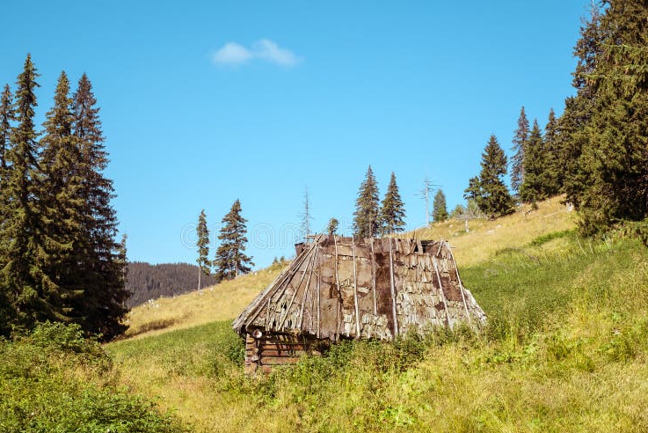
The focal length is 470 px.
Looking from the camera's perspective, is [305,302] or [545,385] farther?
[305,302]

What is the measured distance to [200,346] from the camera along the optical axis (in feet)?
60.8

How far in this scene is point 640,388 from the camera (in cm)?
691

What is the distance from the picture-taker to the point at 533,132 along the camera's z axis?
62.5 metres

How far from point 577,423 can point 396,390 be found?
3692 mm

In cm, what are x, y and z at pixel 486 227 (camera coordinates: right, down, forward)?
(1750, 120, 5128)

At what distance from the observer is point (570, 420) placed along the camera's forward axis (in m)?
6.50

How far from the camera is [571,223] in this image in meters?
32.4

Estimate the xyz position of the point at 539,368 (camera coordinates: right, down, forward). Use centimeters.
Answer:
(409, 288, 902)

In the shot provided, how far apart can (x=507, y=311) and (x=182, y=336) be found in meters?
19.0

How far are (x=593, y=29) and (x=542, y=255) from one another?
15.8 metres

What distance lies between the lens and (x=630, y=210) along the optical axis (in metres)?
24.9

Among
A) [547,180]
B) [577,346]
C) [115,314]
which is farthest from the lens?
[547,180]

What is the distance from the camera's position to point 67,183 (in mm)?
29335

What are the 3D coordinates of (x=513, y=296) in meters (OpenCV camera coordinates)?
(7.48, 3.14, 18.74)

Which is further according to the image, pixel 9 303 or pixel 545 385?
pixel 9 303

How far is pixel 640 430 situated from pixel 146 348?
21.2 meters

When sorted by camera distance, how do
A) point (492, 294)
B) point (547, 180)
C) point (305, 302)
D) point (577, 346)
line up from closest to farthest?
1. point (577, 346)
2. point (305, 302)
3. point (492, 294)
4. point (547, 180)

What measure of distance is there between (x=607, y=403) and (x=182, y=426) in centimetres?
682

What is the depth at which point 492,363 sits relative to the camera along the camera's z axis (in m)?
9.90

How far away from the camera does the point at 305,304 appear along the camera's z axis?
1362cm

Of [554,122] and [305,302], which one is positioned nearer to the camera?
[305,302]

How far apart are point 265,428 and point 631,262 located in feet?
50.9
